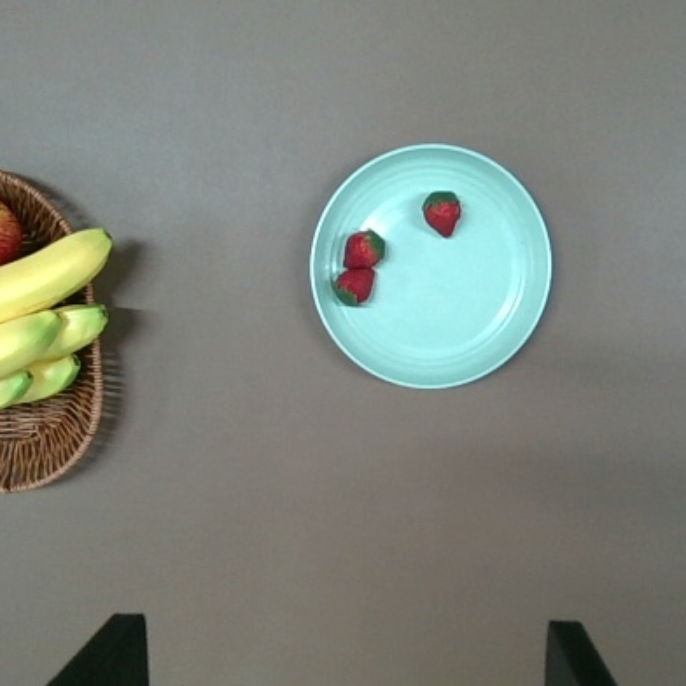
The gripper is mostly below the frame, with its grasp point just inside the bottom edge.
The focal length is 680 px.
### You're trying to reach the red strawberry at pixel [441, 203]. Move left or right?
right

### Estimate the gripper-frame move that brings the fingertips to the plate at pixel [452, 307]. Answer in cm.
right 6.2 centimetres, then up 10.7 centimetres, then forward 42.8 centimetres

### how far do the fingers have to go forward to get to the red strawberry at pixel [441, 203]
Answer in cm.
39.3 centimetres

### in the cam frame, jaws up or down toward the red strawberry at pixel [441, 203]
up

